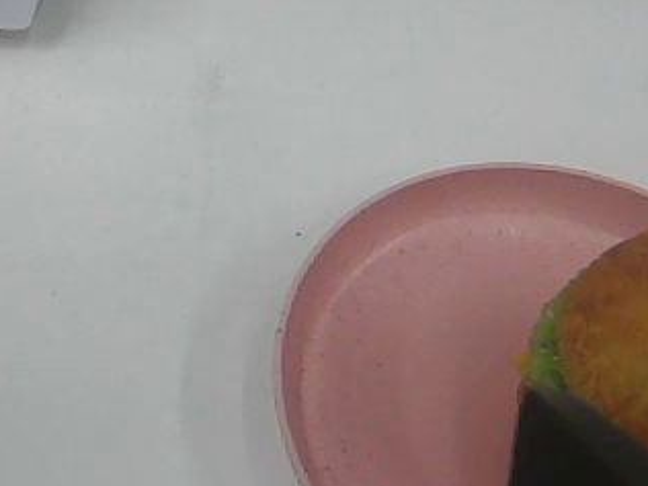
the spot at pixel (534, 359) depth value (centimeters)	35.2
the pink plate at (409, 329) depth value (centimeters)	42.1
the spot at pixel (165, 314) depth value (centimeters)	41.4
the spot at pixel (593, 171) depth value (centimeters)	48.5
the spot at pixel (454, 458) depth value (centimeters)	38.6
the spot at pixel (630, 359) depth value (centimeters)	31.1
